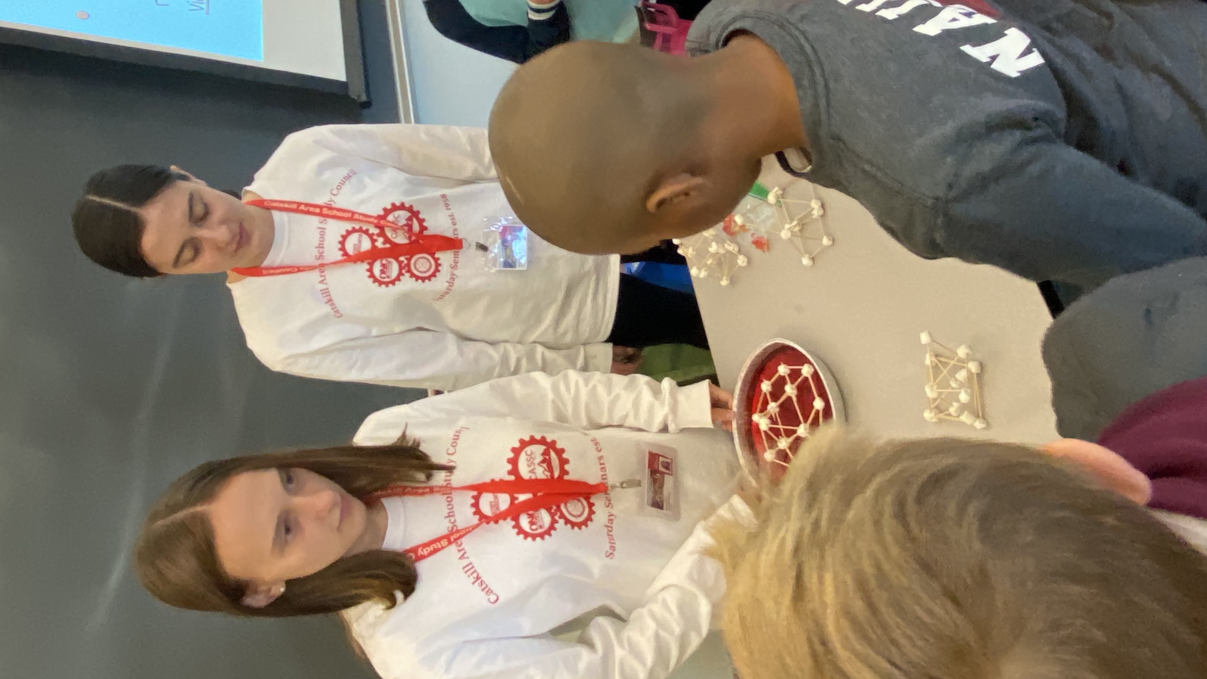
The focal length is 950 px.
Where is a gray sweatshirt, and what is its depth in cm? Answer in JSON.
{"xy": [1026, 112], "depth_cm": 78.1}
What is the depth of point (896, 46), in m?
0.814
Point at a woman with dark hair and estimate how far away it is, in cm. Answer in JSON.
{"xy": [381, 263], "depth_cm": 154.5}
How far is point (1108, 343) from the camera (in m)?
0.743
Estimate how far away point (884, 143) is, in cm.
81.0
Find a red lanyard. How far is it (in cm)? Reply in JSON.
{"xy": [358, 218], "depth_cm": 155.1}
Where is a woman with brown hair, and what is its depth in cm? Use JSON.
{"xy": [477, 541], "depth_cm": 128.8}
